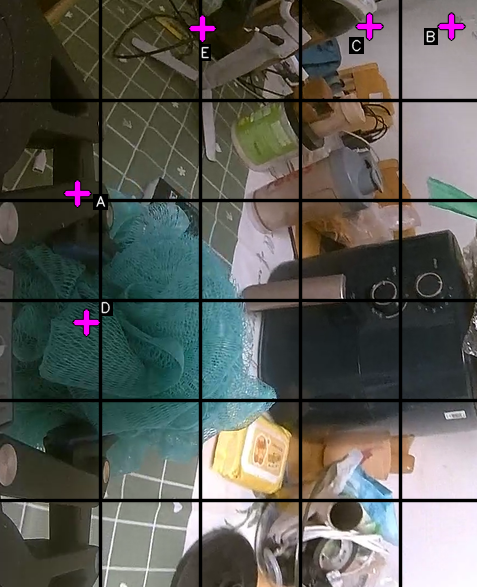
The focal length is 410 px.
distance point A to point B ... 2000 millimetres
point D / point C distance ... 2257 millimetres
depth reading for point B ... 1365 millimetres
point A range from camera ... 82 millimetres
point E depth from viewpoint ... 646 millimetres
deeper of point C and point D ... Point C
